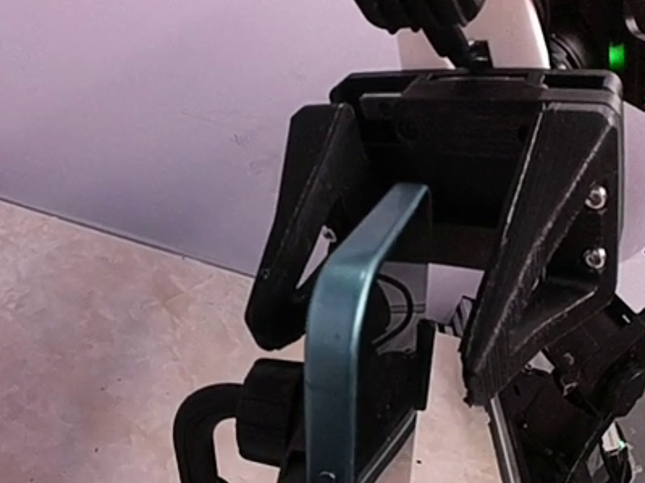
I'd like the distance from the camera to the surface at (508,159). Give it in millimetres. Leave out the unit. 159
how far apart the surface at (388,331) and the surface at (632,130)
Give it in millimetres. Leave out the unit. 576
what's the real distance the surface at (485,370) to the surface at (330,280)
Give it in millimetres. Leave out the unit. 54
What distance is the surface at (243,50) from the camera at (millimetres)? Leave out the unit. 530
Say the depth of the surface at (632,130). Give it in millimetres. Leave out the unit. 552
From where this photo was taken, how far away is the surface at (388,331) (millimetres)? Leave out the unit. 97
Measure the surface at (358,181) to the surface at (243,50), straight line. Give it in millimetres. Leave out the unit. 394
i need the depth for the surface at (358,181)
Give it in millimetres. Leave out the unit. 184
